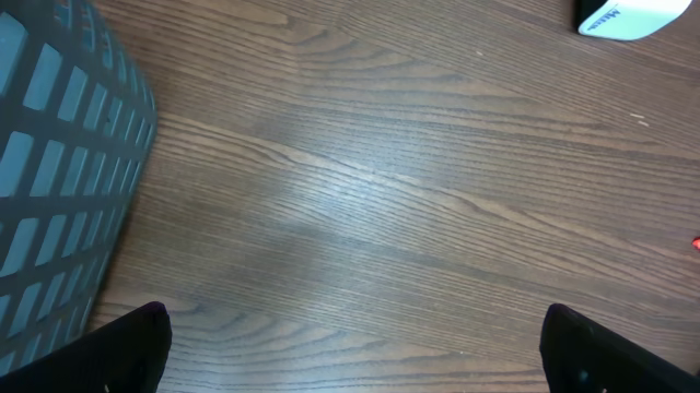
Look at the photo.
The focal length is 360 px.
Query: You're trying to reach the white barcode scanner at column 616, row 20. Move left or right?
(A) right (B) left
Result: (A)
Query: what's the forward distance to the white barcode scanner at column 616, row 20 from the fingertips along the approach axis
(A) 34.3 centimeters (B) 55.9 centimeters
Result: (A)
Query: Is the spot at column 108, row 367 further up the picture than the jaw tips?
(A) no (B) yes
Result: (A)
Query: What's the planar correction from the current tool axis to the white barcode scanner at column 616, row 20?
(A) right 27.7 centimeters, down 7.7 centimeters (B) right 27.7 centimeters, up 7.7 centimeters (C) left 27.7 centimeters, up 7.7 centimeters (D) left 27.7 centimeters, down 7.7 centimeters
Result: (B)
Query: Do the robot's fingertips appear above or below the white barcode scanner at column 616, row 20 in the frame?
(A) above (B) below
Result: (B)
